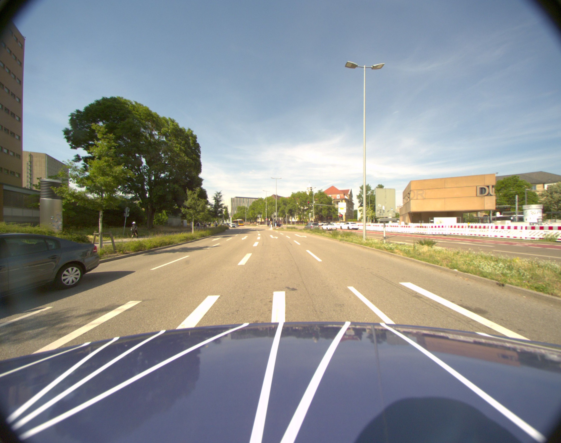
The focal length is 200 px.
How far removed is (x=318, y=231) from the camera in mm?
24704

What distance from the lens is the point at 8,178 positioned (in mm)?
34893

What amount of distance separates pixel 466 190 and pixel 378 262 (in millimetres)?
29306

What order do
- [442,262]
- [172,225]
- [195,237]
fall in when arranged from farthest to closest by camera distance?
[172,225] > [195,237] > [442,262]

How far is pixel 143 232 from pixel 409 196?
1561 inches

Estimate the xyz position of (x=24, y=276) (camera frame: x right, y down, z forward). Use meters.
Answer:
(-5.30, 1.08, 4.06)

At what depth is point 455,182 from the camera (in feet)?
89.4

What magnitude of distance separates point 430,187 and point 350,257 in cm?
2789

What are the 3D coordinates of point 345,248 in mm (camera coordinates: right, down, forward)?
(3748, 1470, 11488)

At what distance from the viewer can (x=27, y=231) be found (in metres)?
11.2

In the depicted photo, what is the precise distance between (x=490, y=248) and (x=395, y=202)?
5.88 meters

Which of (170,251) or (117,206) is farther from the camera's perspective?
(170,251)

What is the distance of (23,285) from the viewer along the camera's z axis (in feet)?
13.2

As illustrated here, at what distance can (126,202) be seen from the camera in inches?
425

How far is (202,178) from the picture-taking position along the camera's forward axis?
31.8 m

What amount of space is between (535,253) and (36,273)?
1831cm

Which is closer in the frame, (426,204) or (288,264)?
(288,264)

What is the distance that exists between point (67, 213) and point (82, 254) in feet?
52.9

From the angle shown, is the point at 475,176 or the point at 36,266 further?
the point at 475,176

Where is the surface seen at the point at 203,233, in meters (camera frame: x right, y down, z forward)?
(-9.16, 1.14, 23.05)

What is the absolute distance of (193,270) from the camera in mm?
7305

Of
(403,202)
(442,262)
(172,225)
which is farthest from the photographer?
(172,225)

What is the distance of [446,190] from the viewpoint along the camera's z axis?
27.7m
